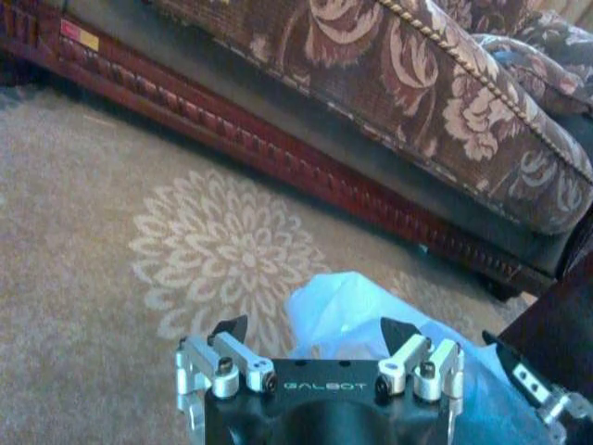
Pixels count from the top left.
**Give me the range from the camera to the spot at pixel 47,94.**
61.8 centimeters

**What's the depth of the spot at pixel 189,143 in this frame?**
76.2 centimeters

**Depth to the spot at pixel 192,74, please.**
59.9 centimeters

**Any idea how far the spot at pixel 333,149 is from the spot at pixel 147,171?**
41.6 centimeters

**What distance is there between the spot at pixel 189,143 and the spot at pixel 47,94?**
28.4 centimeters

**Give me the direct distance from the spot at pixel 192,74 to the spot at pixel 561,72.**
105.4 centimeters

**More than 100 centimeters between the camera and the spot at pixel 333,149? (Y/N)**
N

**Is the spot at pixel 147,171 more in the foreground than the spot at pixel 561,72? (Y/N)**
Y

